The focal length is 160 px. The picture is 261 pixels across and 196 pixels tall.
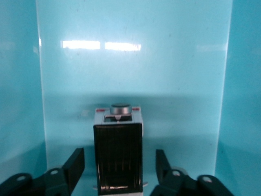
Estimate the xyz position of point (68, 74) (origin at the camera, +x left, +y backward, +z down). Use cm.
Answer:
(7.2, -17.7, -2.8)

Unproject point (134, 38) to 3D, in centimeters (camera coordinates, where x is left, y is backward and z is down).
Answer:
(-0.4, -17.8, -6.8)

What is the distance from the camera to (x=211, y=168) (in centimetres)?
21.1

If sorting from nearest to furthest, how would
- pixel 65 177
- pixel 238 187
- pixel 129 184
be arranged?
pixel 65 177, pixel 129 184, pixel 238 187

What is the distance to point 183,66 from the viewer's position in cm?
18.7

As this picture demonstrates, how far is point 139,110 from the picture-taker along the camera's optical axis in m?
0.181

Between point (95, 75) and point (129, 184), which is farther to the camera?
point (95, 75)

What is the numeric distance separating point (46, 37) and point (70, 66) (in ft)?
0.128

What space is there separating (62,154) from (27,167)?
3.8 centimetres

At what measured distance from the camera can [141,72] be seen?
0.604 ft

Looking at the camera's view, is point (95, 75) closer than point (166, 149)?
Yes

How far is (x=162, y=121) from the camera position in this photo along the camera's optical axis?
7.68 inches

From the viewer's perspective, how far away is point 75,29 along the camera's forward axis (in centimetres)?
17.1

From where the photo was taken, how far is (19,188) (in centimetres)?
9.5

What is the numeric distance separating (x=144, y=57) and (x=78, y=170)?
0.134m

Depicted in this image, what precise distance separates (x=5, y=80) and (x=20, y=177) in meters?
0.077

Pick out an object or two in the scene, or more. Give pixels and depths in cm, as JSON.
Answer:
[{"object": "blue bin", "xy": [130, 69], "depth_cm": 18.2}, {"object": "white jeep toy", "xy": [119, 157], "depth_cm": 14.3}]

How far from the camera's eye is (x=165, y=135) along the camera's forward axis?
7.81 inches
